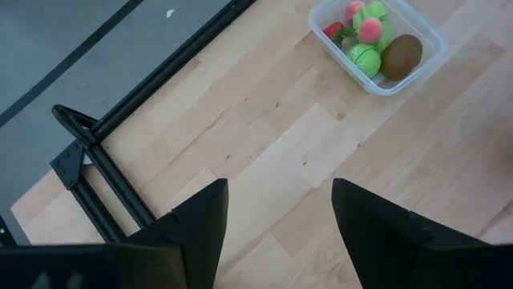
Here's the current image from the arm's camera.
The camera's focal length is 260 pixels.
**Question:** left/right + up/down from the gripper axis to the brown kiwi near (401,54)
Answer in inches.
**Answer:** Right by 7.3 inches; up by 2.1 inches

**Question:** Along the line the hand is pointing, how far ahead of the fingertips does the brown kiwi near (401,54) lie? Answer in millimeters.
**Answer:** 278 millimeters

